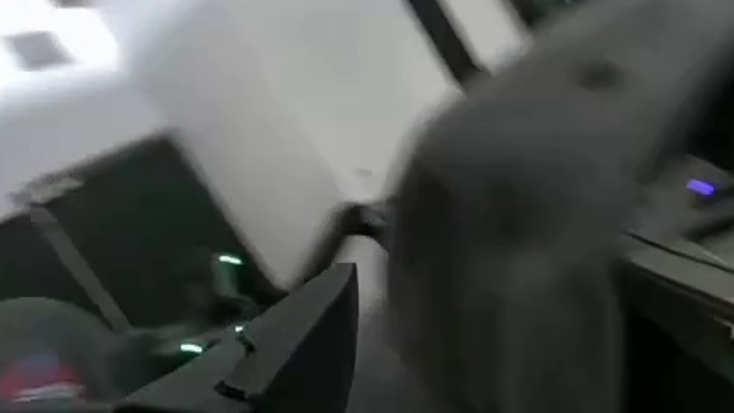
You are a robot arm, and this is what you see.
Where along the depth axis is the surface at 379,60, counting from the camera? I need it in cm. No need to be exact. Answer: 416 cm
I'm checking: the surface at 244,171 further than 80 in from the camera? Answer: Yes
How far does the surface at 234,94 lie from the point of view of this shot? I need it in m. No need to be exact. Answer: 3.90 m
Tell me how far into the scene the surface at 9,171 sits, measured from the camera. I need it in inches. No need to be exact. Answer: 144 in
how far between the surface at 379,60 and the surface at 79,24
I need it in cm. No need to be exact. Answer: 227 cm
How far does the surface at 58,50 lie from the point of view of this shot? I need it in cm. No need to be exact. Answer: 416 cm
